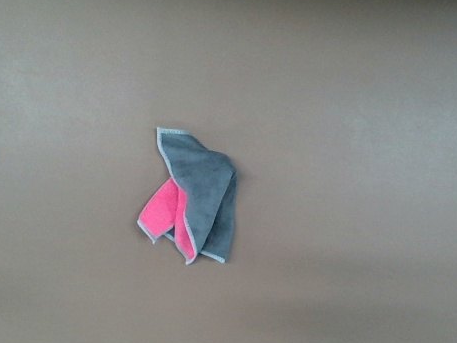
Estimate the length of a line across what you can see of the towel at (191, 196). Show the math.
Physical span ≈ 15.5 cm
Opposite edges: (180, 251), (203, 146)
Apparent span = sqrt((203 - 180)^2 + (251 - 146)^2) = 107 px
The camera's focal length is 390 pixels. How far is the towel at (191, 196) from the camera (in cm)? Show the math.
Depth = focal length * physical span / apparent span = 390 * 15.5 / 107 = 56.5 cm
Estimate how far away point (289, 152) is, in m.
0.557
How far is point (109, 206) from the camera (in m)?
0.567
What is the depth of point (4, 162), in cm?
55.3
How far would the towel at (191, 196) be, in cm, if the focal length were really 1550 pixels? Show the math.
Depth = focal length * physical span / apparent span = 1550 * 15.5 / 107 = 224.5 cm
